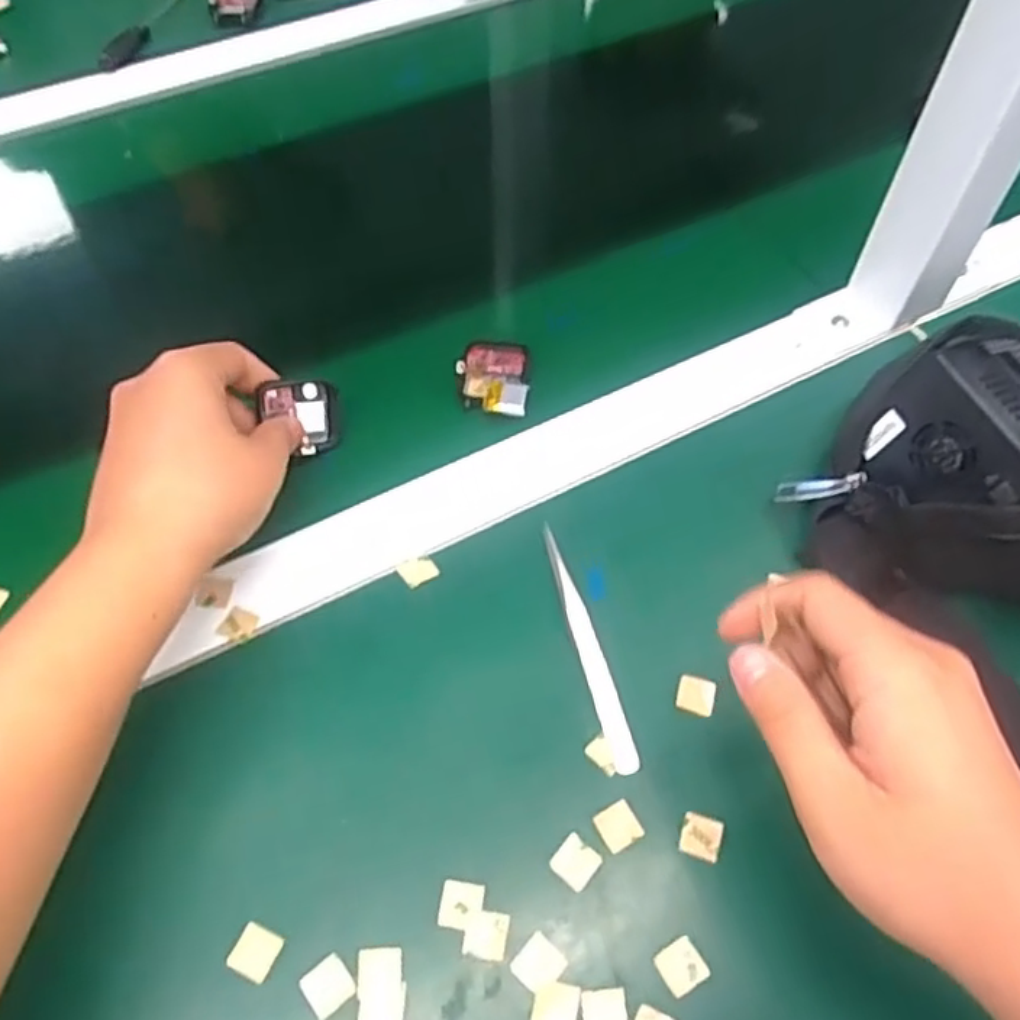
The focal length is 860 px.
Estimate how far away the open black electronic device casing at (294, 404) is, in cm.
43.8
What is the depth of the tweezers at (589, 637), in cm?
38.0
